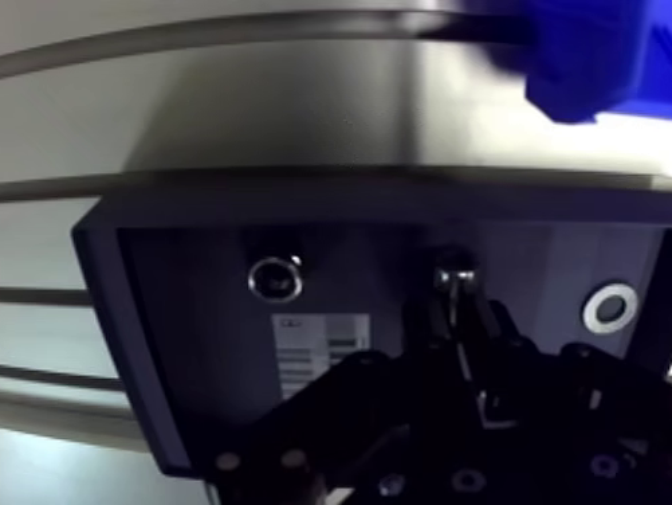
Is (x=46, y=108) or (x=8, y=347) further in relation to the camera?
(x=8, y=347)

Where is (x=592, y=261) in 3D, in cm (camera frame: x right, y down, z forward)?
(9.3, 0.3, 17.0)

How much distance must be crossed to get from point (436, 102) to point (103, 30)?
111 millimetres

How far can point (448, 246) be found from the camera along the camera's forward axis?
0.561ft

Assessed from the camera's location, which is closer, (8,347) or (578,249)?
(578,249)

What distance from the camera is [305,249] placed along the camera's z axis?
174 mm

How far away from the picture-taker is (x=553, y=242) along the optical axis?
16.8 centimetres

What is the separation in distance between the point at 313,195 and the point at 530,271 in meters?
0.082

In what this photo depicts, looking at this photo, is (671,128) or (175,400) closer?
(671,128)

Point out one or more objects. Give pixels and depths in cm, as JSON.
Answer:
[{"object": "bolt", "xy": [455, 273], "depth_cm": 16.3}, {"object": "black tray", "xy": [385, 215], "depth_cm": 14.0}, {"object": "white washer", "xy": [610, 309], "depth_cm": 17.9}, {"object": "pale label", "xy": [323, 343], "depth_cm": 19.4}]

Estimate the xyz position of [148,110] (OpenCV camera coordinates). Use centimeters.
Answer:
(-6.3, -4.7, 15.9)

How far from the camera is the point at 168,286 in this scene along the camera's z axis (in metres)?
0.183

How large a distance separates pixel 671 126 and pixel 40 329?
0.275 m

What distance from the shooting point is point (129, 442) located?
229 mm

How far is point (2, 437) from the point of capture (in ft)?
0.784

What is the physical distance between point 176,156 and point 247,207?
0.129 ft

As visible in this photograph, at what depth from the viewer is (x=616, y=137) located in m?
0.154

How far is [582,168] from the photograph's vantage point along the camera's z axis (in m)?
0.160
